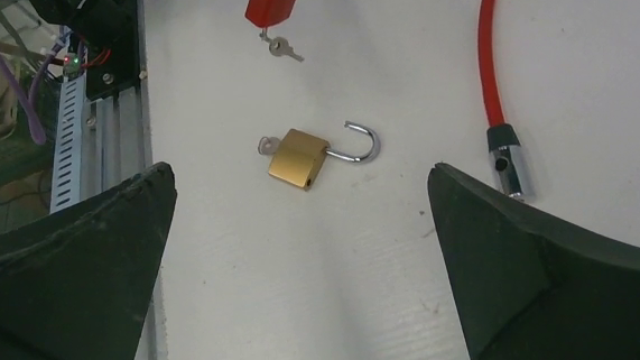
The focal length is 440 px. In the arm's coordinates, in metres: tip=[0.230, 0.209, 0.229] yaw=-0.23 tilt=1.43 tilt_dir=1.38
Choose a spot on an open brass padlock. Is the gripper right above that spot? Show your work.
Open brass padlock: at (304, 158)
Where the gripper would land: (387, 286)
Offset right in the picture ≈ -0.061 m
Offset up in the picture ≈ 0.106 m
Picture right, in the arm's axes = (cos(yaw), sin(yaw)) = (cos(-0.23), sin(-0.23)) = (0.974, -0.228)
Picture up, in the arm's axes = (-sin(yaw), cos(yaw)) = (0.228, 0.974)
Move = offset right × picture right + offset up × picture up = -0.061 × (0.974, -0.228) + 0.106 × (0.228, 0.974) = (-0.035, 0.117) m
Target = tip + move = (0.230, 0.209) + (-0.035, 0.117) = (0.195, 0.326) m
Distance to move = √((-0.035)² + 0.117²) = 0.122 m
Lined up (within 0.02 m)? 0.122 ≥ 0.02, so no
